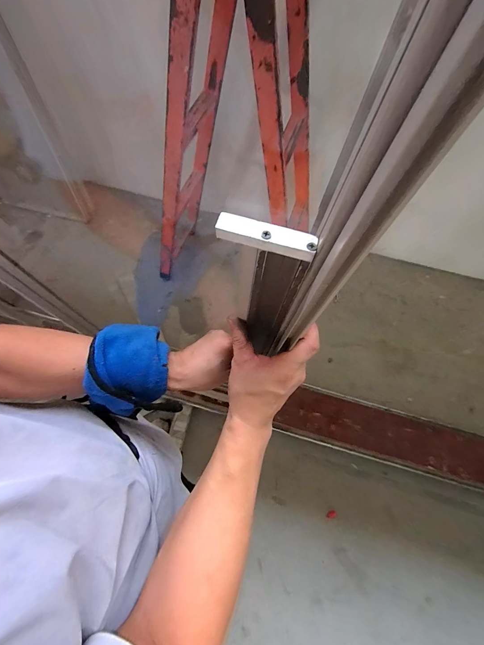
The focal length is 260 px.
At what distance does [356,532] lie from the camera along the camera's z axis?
1.165 metres

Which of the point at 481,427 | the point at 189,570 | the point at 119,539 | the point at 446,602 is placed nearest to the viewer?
the point at 189,570

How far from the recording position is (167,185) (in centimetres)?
104.0

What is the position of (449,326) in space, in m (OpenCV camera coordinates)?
(1.339, 0.029, 1.669)

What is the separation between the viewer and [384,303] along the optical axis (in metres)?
1.700

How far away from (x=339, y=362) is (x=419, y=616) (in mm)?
1202

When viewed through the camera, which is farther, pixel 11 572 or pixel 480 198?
pixel 480 198

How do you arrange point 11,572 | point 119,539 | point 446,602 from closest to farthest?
point 11,572 < point 119,539 < point 446,602

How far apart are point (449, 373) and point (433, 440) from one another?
426 millimetres

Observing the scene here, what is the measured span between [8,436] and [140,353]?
147mm

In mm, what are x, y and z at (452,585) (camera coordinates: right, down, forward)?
(991, 1241, 1201)

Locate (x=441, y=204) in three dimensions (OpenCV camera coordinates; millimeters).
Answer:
(1365, -800, 1788)

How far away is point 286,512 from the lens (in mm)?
1230

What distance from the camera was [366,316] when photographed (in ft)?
5.524

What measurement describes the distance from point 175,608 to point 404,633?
164.5 cm

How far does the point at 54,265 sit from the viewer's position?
6.380 ft

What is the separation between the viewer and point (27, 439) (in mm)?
257

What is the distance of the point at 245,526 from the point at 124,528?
0.442 ft

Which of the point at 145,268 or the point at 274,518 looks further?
the point at 145,268

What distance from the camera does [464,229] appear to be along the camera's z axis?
178.5cm

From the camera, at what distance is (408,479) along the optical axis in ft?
4.306

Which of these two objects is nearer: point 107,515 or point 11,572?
point 11,572

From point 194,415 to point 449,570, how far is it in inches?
57.75
